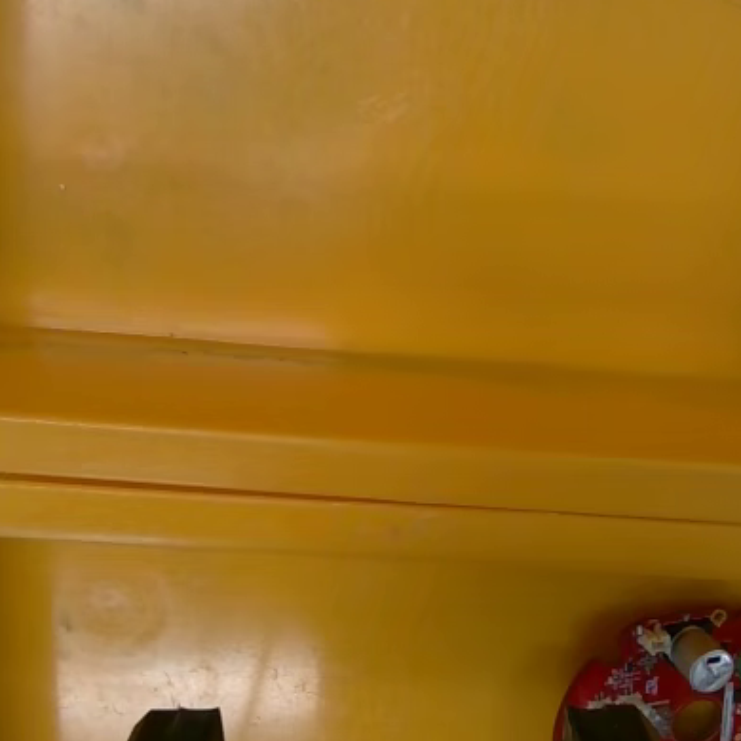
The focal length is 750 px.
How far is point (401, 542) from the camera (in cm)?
18.3
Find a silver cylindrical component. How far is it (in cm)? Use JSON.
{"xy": [705, 665], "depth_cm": 23.9}
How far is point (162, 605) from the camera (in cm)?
25.6
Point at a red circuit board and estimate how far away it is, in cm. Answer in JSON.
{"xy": [690, 728], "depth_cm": 26.9}
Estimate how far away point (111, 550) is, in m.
0.25
